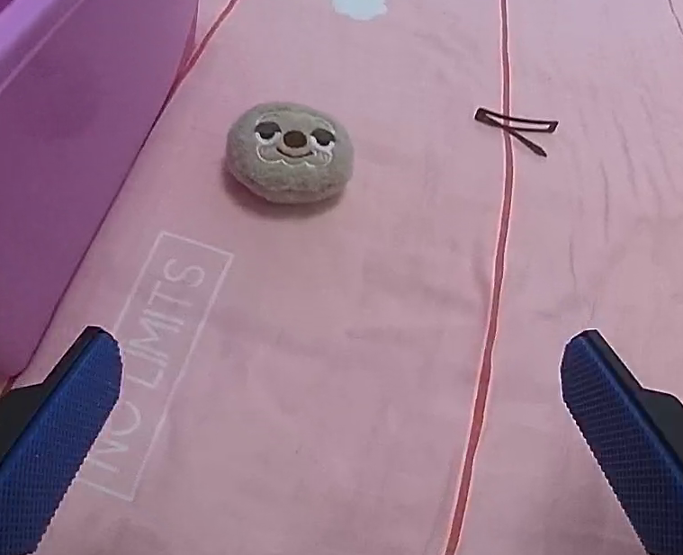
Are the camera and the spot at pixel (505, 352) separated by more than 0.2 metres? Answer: yep
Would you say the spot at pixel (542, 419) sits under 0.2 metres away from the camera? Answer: nope
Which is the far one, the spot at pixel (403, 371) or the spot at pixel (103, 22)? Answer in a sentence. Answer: The spot at pixel (403, 371) lies farther out.
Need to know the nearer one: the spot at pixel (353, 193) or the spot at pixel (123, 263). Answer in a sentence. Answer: The spot at pixel (123, 263) is nearer the lens.
